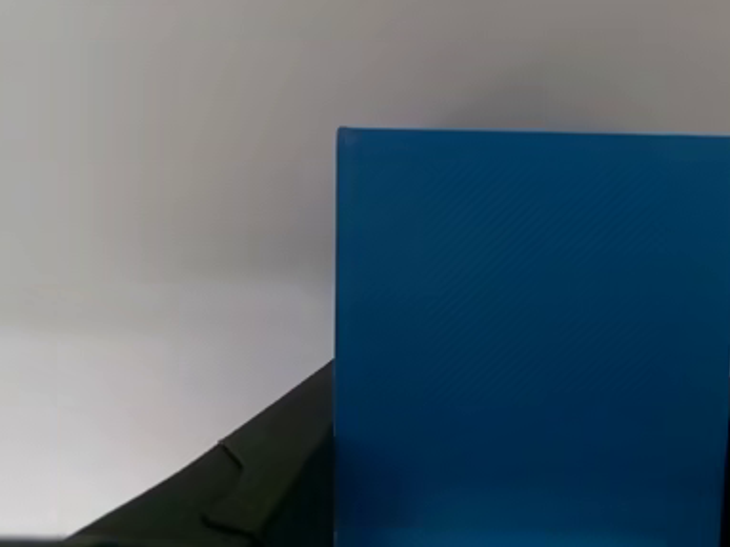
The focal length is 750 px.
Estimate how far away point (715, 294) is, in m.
0.08
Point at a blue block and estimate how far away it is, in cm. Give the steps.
Location: (540, 281)
Endpoints: (335, 419), (726, 423)
Size in the image = sqrt((726 - 335)^2 + (423 - 419)^2) = 391 px
Physical size ≈ 4.1 cm
Distance from the camera = focal length * physical size / size in the image = 750 * 4.1 / 391 = 7.9 cm
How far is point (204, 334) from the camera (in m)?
0.14
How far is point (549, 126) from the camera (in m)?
0.13
